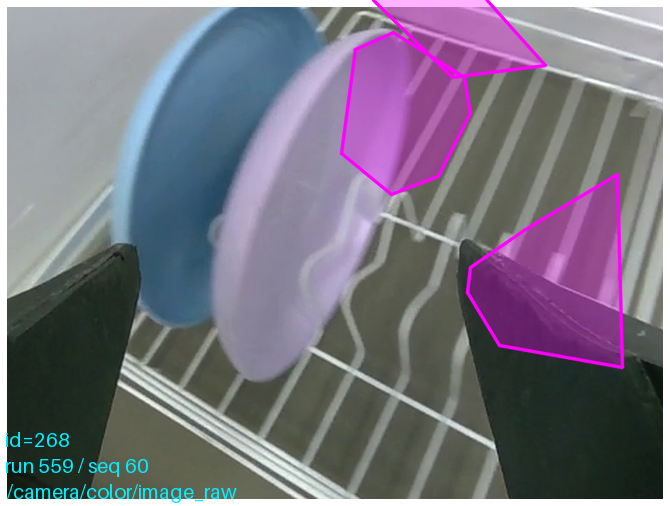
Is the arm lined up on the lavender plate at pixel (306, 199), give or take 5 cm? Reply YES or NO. NO
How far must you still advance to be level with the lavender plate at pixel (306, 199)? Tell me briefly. Around 10.8 cm to go.
